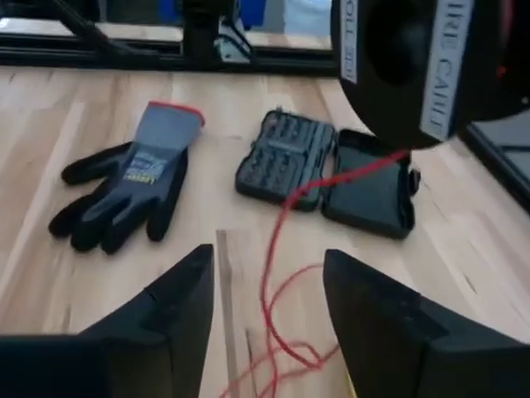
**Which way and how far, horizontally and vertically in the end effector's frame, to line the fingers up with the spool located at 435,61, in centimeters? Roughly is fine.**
4 centimeters right and 6 centimeters up

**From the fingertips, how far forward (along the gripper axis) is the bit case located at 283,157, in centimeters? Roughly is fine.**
30 centimeters

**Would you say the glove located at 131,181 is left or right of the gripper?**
left

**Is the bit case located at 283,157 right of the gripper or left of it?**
right

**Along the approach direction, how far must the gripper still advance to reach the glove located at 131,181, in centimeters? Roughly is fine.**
25 centimeters

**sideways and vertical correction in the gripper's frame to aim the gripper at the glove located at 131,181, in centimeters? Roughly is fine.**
12 centimeters left and 5 centimeters down

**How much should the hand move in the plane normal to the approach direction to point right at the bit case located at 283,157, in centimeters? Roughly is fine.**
4 centimeters right and 4 centimeters down

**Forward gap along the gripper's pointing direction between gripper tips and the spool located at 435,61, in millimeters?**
8 millimeters

